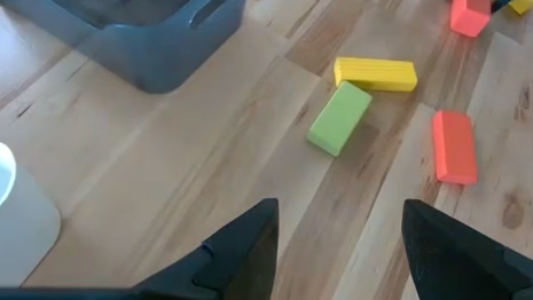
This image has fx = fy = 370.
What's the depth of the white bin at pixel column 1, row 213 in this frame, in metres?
about 0.163 metres

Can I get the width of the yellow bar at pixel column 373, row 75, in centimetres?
about 2.7 centimetres

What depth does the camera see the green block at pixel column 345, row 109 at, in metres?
about 0.302 metres

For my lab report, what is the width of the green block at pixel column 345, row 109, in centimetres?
about 2.8 centimetres

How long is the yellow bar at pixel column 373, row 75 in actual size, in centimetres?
about 7.3 centimetres

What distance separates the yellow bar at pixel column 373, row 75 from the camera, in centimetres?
about 32.1 centimetres

